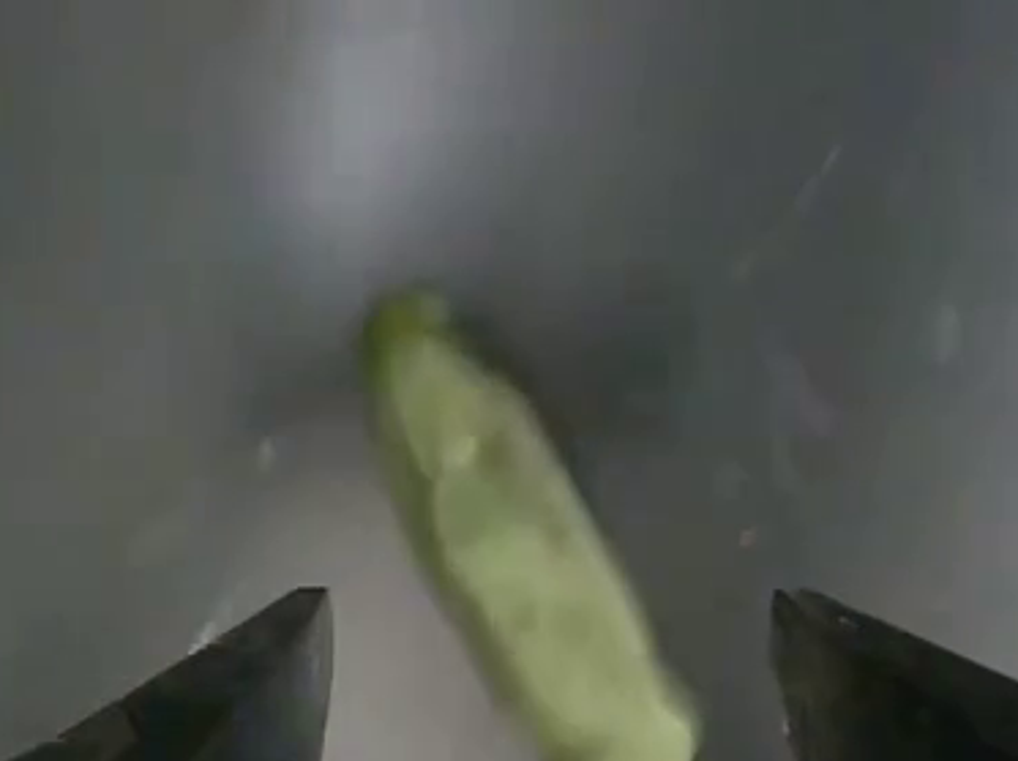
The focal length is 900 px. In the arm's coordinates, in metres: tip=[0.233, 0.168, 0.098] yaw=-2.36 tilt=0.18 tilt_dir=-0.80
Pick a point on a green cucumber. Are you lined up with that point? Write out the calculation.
Green cucumber: at (522, 568)
Where the gripper would land: (538, 503)
Error right in the picture: about -0.003 m
Error up in the picture: about -0.013 m
Picture right, in the arm's axes = (cos(yaw), sin(yaw)) = (cos(-2.36), sin(-2.36)) = (-0.710, -0.704)
Picture up, in the arm's axes = (-sin(yaw), cos(yaw)) = (0.704, -0.710)
Move = error right * picture right + error up * picture up = -0.003 * (-0.710, -0.704) + (-0.013) * (0.704, -0.710) = (-0.007, 0.011) m
Goal = tip + move = (0.233, 0.168) + (-0.007, 0.011) = (0.226, 0.179) m
Distance to move = sqrt((-0.007)^2 + 0.011^2) = 0.013 m
Lined up (within 0.02 m)? 0.013 < 0.02, so yes
